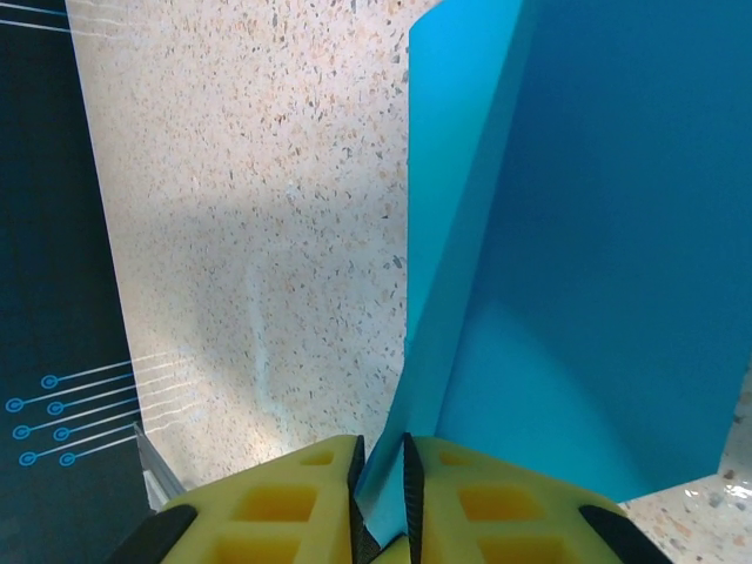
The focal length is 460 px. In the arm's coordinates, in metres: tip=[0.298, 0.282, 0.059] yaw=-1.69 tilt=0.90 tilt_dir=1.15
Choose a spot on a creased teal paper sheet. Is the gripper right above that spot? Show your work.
Creased teal paper sheet: at (468, 46)
Spot straight below the gripper: (513, 393)
Gap right in the picture ≈ -0.022 m
Gap up in the picture ≈ 0.088 m
Picture right, in the arm's axes = (cos(yaw), sin(yaw)) = (cos(-1.69), sin(-1.69)) = (-0.119, -0.993)
Picture up, in the arm's axes = (-sin(yaw), cos(yaw)) = (0.993, -0.119)
Move = gap right * picture right + gap up * picture up = -0.022 * (-0.119, -0.993) + 0.088 * (0.993, -0.119) = (0.090, 0.011) m
New position = tip + move = (0.298, 0.282) + (0.090, 0.011) = (0.388, 0.293) m
Distance to move = sqrt(0.090^2 + 0.011^2) = 0.091 m
Lined up (within 0.02 m)? 0.091 >= 0.02, so no
